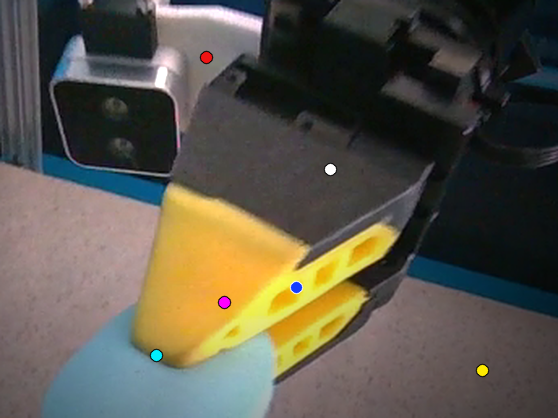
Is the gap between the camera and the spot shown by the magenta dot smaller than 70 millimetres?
No.
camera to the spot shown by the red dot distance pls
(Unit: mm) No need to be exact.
About 204 millimetres.
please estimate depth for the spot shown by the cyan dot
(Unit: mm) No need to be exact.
About 133 millimetres.
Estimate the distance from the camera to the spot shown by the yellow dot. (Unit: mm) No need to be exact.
About 530 millimetres.
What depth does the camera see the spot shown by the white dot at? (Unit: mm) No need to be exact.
About 144 millimetres.
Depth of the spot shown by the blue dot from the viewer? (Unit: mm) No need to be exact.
About 141 millimetres.
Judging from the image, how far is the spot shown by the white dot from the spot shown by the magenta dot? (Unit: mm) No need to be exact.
About 39 millimetres.
